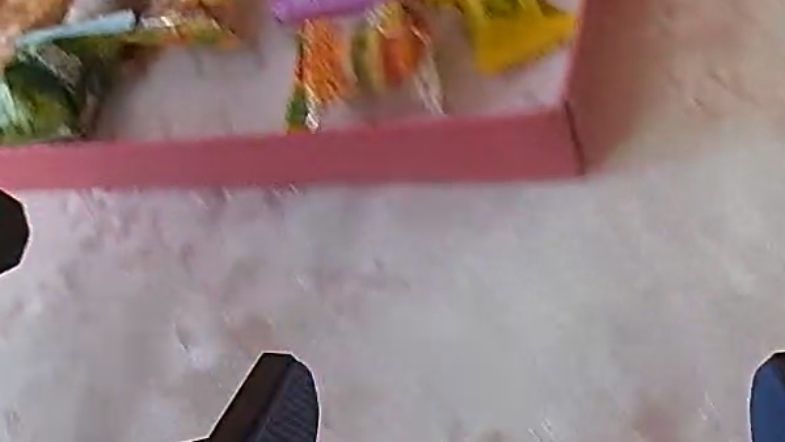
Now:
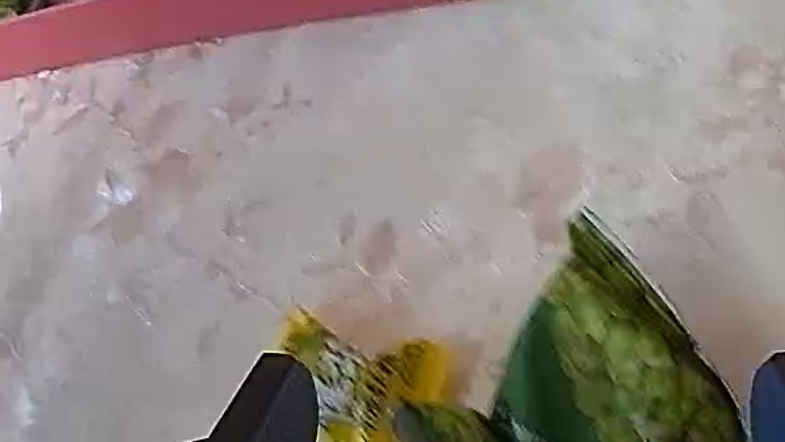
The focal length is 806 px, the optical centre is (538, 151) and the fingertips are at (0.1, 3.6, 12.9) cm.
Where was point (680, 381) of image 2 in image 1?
out of view
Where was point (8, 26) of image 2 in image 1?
[60, 150]
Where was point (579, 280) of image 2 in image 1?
out of view
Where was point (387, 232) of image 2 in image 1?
[496, 441]
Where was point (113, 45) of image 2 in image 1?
[178, 178]
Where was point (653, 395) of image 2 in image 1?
out of view
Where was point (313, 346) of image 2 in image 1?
out of view
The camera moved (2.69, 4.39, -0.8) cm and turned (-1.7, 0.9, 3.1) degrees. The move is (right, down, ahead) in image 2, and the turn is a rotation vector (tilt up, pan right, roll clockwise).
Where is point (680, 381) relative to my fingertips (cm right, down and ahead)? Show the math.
Match in image 1: out of view, so can't triangulate
Estimated depth ≈ 13.0 cm
Right of the camera ≈ 2.4 cm
Down from the camera ≈ 3.9 cm
From the fingertips = (right, down, depth) - fingertips = (2.4, 3.9, 13.0) - (0.1, 3.6, 12.9) = (2.3, 0.3, 0.1) cm
Is that point where the fingertips would close? maybe
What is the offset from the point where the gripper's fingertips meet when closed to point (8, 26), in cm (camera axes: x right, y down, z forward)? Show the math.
Match in image 1: (60, 150)
Lens distortion: too large to triangulate
Estimated depth ≈ 23.1 cm
Right of the camera ≈ -18.2 cm
Down from the camera ≈ -4.3 cm
From the fingertips = (right, down, depth) - fingertips = (-18.2, -4.3, 23.1) - (0.1, 3.6, 12.9) = (-18.3, -7.9, 10.2) cm
Is that point where the fingertips would close? no
